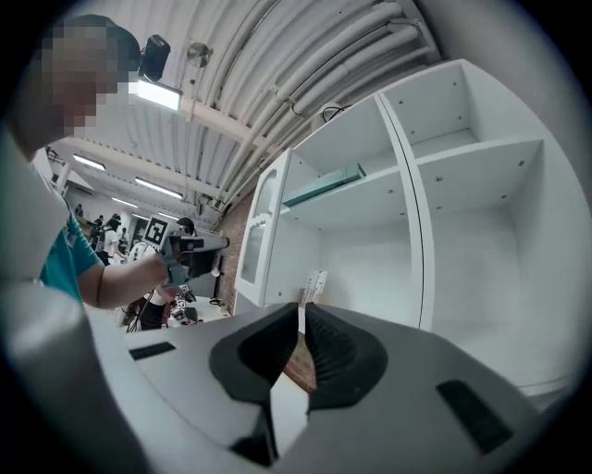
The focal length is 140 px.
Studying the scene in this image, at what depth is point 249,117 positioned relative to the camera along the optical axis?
4.170 ft

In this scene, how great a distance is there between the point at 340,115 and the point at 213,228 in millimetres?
4864

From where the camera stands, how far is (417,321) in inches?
5.21

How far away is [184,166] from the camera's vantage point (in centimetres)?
218.2

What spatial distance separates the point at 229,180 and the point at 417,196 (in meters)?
2.354

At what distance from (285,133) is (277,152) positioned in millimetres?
250

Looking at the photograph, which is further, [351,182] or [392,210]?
[392,210]

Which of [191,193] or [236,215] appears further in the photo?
[191,193]

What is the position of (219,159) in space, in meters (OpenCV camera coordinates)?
(-1.334, -1.292, 2.035)

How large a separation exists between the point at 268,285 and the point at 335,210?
31.1cm

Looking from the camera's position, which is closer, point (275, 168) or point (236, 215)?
point (275, 168)

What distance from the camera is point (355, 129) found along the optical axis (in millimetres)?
410

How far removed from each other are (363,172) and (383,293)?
34.8cm

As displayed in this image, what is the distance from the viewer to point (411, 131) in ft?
1.112

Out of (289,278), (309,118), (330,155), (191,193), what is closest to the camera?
(289,278)

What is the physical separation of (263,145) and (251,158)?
0.917 feet

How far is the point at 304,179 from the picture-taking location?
0.598 metres

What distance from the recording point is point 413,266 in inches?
6.34

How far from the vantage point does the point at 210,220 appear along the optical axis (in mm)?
4172

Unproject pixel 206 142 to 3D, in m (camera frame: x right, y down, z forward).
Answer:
(-1.366, -1.399, 1.647)

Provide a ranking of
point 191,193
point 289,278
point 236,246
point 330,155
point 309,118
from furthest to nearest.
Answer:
point 191,193 > point 236,246 > point 309,118 > point 330,155 > point 289,278

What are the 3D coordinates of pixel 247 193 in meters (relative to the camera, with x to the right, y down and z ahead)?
(-0.894, -0.752, 2.339)

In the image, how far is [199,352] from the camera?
3.8 cm
